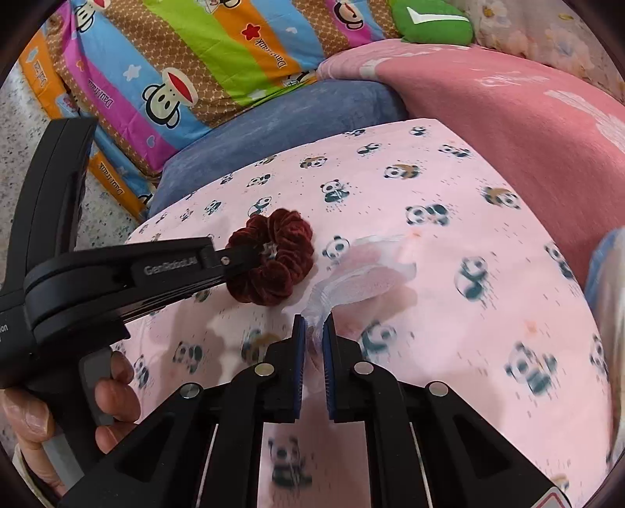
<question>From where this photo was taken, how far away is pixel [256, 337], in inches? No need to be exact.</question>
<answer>Approximately 6 in.</answer>
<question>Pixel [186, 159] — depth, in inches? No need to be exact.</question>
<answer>Approximately 23 in.</answer>
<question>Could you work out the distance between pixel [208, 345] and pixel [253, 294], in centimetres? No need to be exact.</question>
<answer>Approximately 7 cm.</answer>
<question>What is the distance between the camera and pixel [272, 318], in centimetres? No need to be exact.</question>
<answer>Approximately 17 cm.</answer>
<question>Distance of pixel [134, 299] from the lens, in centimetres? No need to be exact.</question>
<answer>Approximately 7 cm.</answer>
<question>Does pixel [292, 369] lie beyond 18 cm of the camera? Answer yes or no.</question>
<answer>No.</answer>
